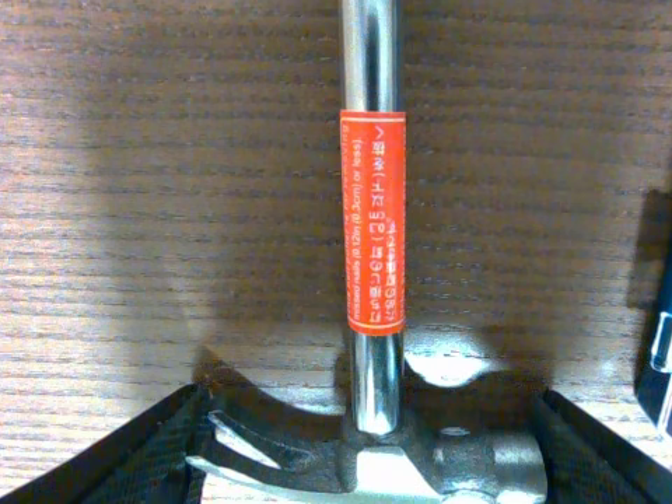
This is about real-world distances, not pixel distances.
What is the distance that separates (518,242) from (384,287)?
0.028 m

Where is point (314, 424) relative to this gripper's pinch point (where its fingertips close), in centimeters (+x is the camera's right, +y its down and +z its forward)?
(-1.1, 0.3, 0.3)

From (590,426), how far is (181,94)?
0.287ft

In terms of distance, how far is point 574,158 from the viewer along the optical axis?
74 millimetres

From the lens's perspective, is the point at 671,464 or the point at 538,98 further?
the point at 671,464

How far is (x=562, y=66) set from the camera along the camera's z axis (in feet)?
0.229

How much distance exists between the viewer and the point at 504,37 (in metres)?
0.069

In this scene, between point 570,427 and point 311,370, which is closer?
point 570,427

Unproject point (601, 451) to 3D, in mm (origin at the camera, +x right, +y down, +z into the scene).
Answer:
(40, 30, 64)

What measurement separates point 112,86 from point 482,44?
6.1cm

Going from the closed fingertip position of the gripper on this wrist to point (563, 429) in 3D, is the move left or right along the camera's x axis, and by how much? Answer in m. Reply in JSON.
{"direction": "right", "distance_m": 0.032}

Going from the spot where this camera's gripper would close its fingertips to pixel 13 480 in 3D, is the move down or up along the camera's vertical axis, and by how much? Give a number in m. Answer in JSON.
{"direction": "down", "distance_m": 0.020}

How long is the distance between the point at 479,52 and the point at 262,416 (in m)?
0.082

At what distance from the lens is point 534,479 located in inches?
3.21

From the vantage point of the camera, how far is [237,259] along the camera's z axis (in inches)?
3.42

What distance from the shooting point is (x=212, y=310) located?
0.299 feet

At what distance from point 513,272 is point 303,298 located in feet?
0.131

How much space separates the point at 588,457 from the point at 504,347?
2.5 centimetres

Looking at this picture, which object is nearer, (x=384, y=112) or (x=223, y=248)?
(x=384, y=112)

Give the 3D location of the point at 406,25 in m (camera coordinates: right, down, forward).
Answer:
(0.011, -0.035, 0.070)

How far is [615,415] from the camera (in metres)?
0.091

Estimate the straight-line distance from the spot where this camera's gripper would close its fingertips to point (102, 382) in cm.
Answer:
5.6

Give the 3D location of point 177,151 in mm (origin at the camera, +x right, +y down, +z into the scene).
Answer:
(-27, -17, 81)

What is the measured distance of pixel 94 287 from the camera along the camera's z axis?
92 mm

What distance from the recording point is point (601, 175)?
75 mm
